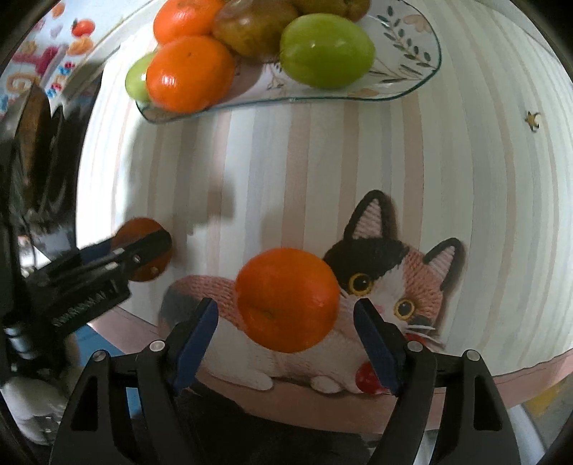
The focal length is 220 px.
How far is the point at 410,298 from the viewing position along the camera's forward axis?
0.14m

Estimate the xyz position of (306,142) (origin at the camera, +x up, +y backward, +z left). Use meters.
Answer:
(0.071, -0.144, -0.015)

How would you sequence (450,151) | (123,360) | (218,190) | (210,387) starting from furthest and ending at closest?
(210,387), (218,190), (450,151), (123,360)

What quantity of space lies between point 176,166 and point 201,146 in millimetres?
32

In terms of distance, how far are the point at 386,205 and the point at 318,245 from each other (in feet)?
0.18

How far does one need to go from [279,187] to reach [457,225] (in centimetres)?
13.2

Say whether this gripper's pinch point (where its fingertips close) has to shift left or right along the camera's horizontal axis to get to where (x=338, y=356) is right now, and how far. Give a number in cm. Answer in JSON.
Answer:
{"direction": "right", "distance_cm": 4.1}

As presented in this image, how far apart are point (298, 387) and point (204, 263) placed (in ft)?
0.45

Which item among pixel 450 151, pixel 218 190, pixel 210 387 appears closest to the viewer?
pixel 450 151

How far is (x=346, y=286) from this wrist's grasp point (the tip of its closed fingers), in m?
0.05

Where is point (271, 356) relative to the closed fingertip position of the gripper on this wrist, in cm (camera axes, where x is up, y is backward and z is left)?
(-5.9, -4.0, 1.2)

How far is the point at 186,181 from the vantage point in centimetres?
17.4

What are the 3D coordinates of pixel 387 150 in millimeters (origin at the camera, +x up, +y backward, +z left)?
(63, -129, -70)

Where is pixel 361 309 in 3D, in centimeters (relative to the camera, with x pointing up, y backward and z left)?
(-3.3, -10.1, -3.8)

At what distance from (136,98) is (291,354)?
261mm

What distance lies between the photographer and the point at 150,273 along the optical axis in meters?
0.15

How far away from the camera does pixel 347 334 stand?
150 mm

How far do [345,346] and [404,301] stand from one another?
0.183 feet

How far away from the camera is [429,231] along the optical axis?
0.13 m

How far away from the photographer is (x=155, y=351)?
0.07 metres

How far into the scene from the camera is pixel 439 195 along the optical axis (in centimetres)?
12.3

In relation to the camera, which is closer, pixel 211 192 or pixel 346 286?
pixel 346 286

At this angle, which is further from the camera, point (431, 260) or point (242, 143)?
point (242, 143)

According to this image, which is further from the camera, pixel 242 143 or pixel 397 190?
pixel 242 143

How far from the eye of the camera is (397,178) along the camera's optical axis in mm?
130

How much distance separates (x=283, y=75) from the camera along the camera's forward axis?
13.3 cm

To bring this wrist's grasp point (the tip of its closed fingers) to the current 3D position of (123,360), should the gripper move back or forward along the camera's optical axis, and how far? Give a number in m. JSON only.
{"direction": "back", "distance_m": 0.068}
